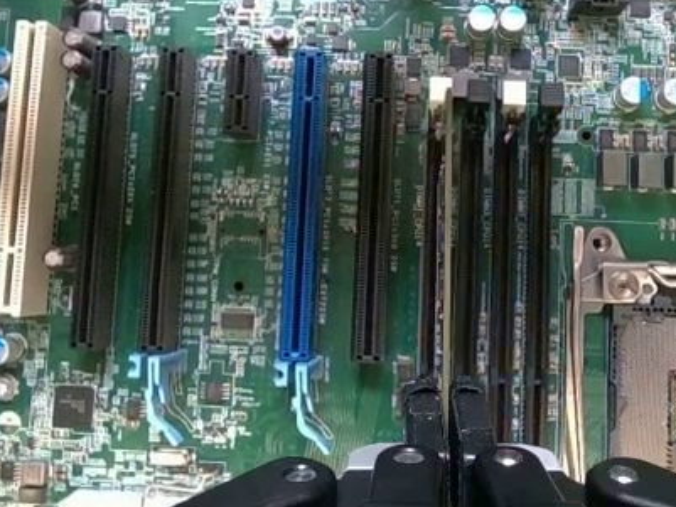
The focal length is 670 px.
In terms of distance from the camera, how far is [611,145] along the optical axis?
192mm

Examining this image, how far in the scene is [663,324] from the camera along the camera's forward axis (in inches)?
7.36

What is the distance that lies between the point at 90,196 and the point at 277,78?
6.5cm

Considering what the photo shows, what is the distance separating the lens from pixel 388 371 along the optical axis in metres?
0.196

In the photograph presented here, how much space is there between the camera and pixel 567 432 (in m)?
0.188

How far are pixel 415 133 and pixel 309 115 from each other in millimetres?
32

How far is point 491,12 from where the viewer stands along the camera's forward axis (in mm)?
190

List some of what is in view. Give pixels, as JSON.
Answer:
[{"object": "ram", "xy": [447, 231]}]

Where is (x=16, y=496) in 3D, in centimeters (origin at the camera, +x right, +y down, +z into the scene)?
(-9.4, 7.1, 20.6)

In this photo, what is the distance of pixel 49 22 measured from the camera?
211 mm

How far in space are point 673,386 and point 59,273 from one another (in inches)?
7.25

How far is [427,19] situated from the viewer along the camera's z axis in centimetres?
20.0

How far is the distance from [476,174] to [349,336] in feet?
0.199

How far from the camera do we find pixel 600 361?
189 millimetres

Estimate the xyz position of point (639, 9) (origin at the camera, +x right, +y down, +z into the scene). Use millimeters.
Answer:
(93, -75, 193)
